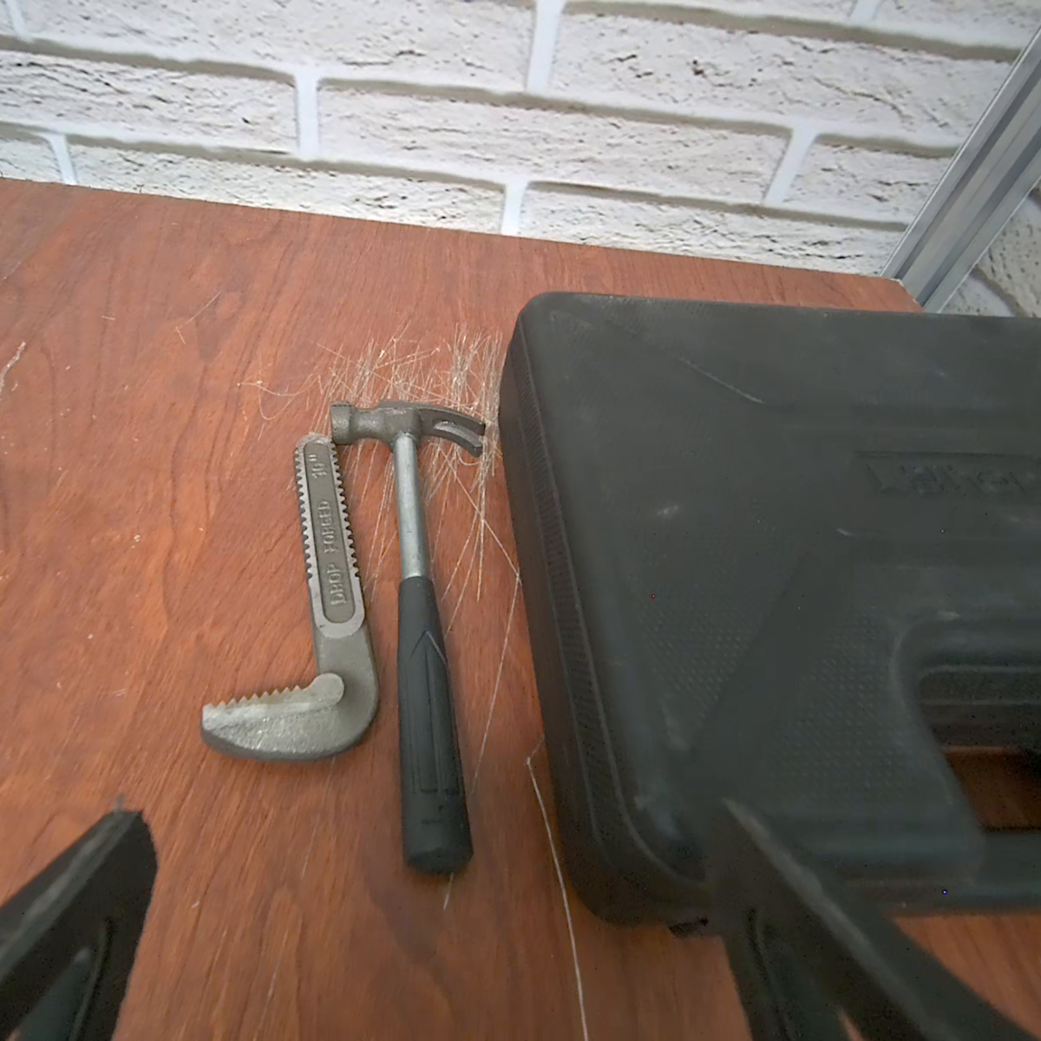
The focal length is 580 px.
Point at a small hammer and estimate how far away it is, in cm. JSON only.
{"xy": [401, 421], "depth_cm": 23.8}
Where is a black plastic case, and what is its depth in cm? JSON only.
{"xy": [874, 536], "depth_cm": 15.5}
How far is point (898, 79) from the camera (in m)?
0.347
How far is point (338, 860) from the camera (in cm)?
15.1
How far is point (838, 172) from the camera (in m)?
0.384
